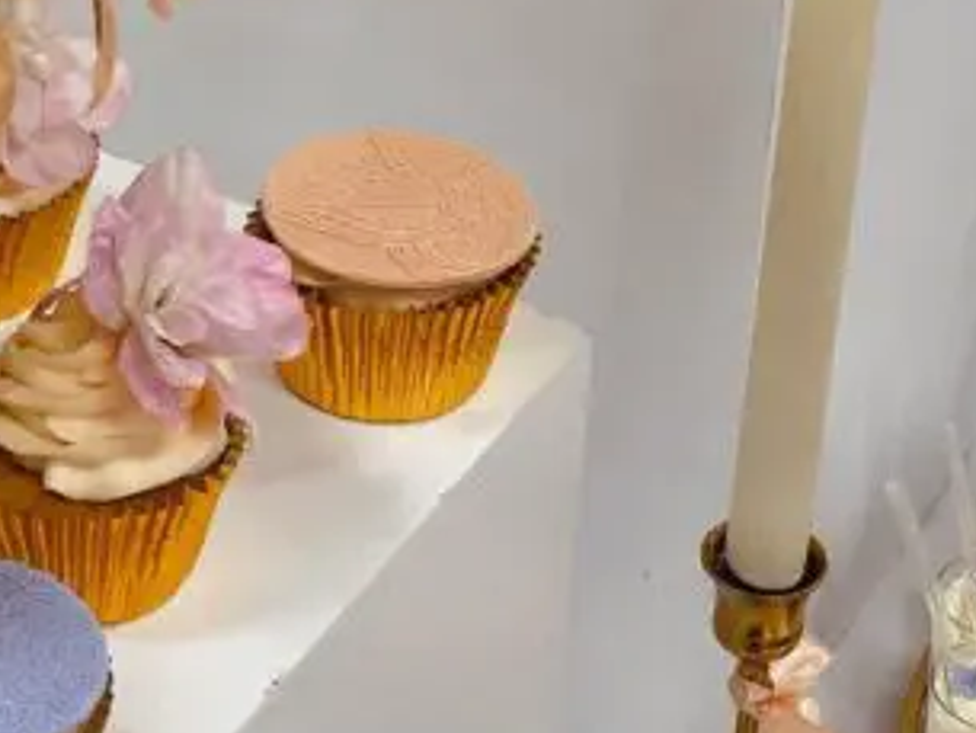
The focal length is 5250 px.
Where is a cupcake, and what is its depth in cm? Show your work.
Location: (116, 398)
Endpoints: (30, 561), (222, 203)
Apparent size = √((222 − 30)² + (561 − 203)²) = 406 px
Actual size ≈ 8.4 cm
Depth = focal length × actual size / apparent size = 5250 × 8.4 / 406 = 108.6 cm
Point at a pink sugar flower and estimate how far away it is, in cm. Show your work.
Location: (187, 289)
Endpoints: (145, 174), (228, 404)
Apparent size = √((228 − 145)² + (404 − 174)²) = 245 px
Actual size ≈ 5.0 cm
Depth = focal length × actual size / apparent size = 5250 × 5.0 / 245 = 107.1 cm
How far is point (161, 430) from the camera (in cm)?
108.3
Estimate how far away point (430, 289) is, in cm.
112.9
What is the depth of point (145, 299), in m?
1.079
